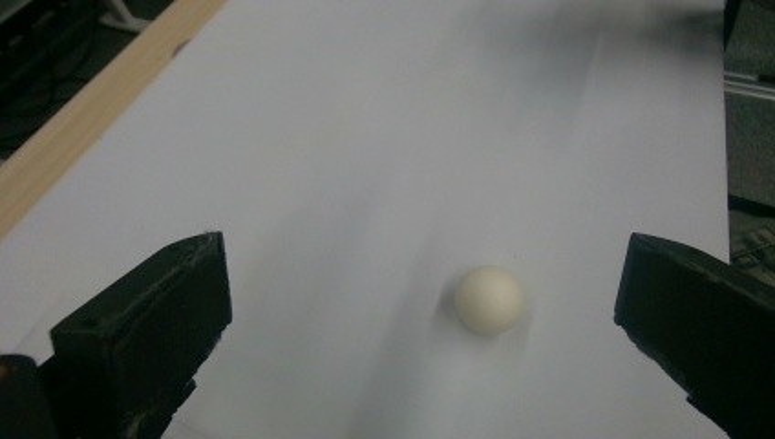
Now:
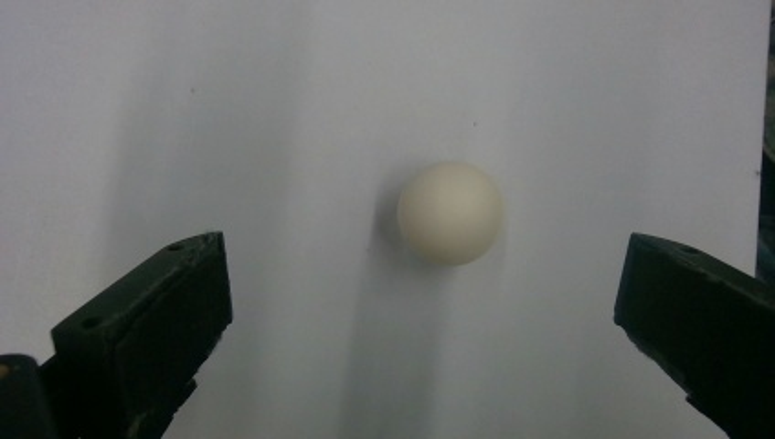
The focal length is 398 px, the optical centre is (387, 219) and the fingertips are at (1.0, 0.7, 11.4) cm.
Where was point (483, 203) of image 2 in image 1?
[512, 294]
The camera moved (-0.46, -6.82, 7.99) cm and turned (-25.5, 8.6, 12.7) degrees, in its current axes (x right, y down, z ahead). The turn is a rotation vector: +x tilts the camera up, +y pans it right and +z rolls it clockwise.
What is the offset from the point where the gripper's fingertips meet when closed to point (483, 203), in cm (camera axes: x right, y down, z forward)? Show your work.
Same point in image 1: (512, 294)
Lens distortion: small
With the camera's turn undone = (512, 294) rotated by (25.5, -8.6, -12.7) degrees = (444, 92)
Shift in y = 92 - 203 = -111 px
Pixels from centre = 92 - 219 = -127 px
Depth = (focal length × move down - pixels from centre × move ahead) / shift = (398 × (-6.82) - (-127) × 7.99) / (-111) = (-2714.36 - (-1014.73)) / (-111) = -1699.63 / (-111) = 15.3 cm
Right of the camera = (x - centre x) × depth / focal length = (483 - 387) × 15.3 / 398 = 3.7 cm
Down from the camera = (y - centre y) × depth / focal length = (203 - 219) × 15.3 / 398 = -0.6 cm
Offset = (right, down, depth) - fingertips = (3.7, -0.6, 15.3) - (1.0, 0.7, 11.4) = (2.7, -1.3, 3.9) cm
Between the fingers? no
